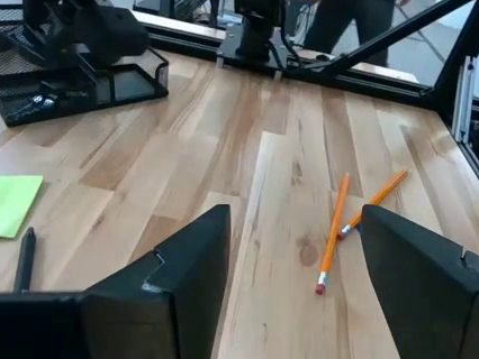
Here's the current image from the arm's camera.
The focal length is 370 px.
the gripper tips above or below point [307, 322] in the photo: above
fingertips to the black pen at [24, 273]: 264 millimeters
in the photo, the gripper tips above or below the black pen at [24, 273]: above
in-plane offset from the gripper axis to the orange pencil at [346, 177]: 85 millimeters to the right, 122 millimeters down
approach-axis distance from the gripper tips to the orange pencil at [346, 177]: 327 millimeters
